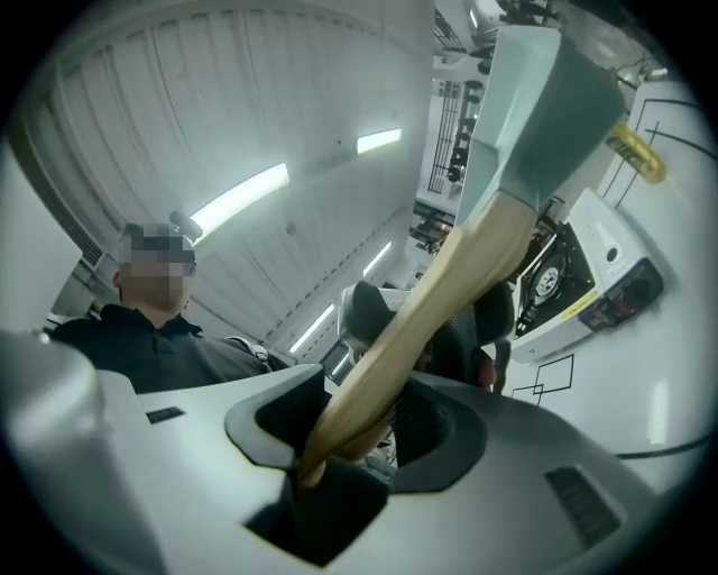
> Which sits closer to the camera, pixel 371,136 or pixel 267,309, in this frame?
Pixel 371,136
> For this image, determine the depth of pixel 203,293.
5.0 ft
> How far is pixel 340,239 from where the picture was taken?
10.4 ft
> In the actual world, pixel 343,128 is how far from pixel 371,136?
1.4 ft
> If I'm looking through this camera, how far away is pixel 410,172?
12.5 ft
